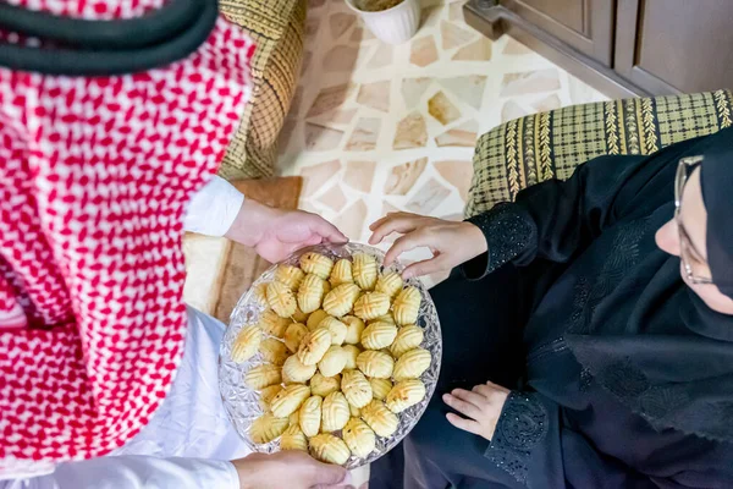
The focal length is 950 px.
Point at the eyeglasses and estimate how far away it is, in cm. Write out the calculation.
Pixel: (683, 236)
Endpoints: (681, 159), (694, 283)
Size in the image = sqrt((694 - 681)**2 + (283 - 159)**2) = 125 px
True size ~ 12.8 cm
Distance from the camera = focal length * true size / size in the image = 950 * 12.8 / 125 = 97.3 cm
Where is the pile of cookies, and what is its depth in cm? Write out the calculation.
Pixel: (334, 356)
Endpoints: (314, 456), (358, 253)
Size in the image = sqrt((358 - 314)**2 + (456 - 253)**2) = 208 px
True size ~ 26.9 cm
Distance from the camera = focal length * true size / size in the image = 950 * 26.9 / 208 = 122.9 cm
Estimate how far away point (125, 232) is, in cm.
90.0
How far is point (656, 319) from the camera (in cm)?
109.9
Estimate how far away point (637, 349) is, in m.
1.095
